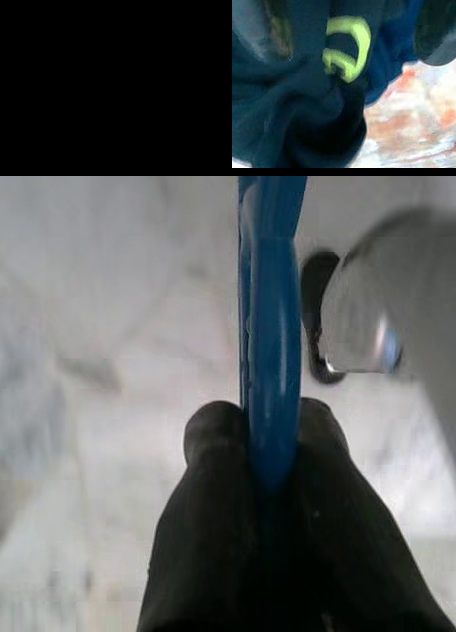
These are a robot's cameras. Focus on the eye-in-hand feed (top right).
Query: Need the camera-distance difference: the spot at pixel column 386, row 119 minus the spot at pixel column 438, row 93.
Result: approximately 6.4 centimeters
Query: I need to know: is the spot at pixel column 288, row 57 over 3.9 centimeters from the camera?
Result: yes
Query: Tell me the distance from the viewpoint to the spot at pixel column 442, row 141.
Result: approximately 58.3 centimeters
